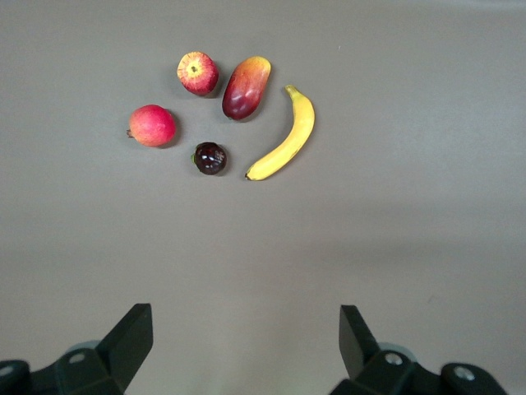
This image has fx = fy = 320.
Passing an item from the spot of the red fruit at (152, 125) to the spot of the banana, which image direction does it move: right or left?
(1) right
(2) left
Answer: (1) right
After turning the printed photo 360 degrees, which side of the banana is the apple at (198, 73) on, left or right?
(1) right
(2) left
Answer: (2) left
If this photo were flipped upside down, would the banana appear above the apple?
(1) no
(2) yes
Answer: (2) yes
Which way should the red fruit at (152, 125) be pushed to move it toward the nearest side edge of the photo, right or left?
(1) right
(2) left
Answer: (2) left
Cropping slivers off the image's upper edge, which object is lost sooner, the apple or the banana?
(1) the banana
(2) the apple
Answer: (2) the apple
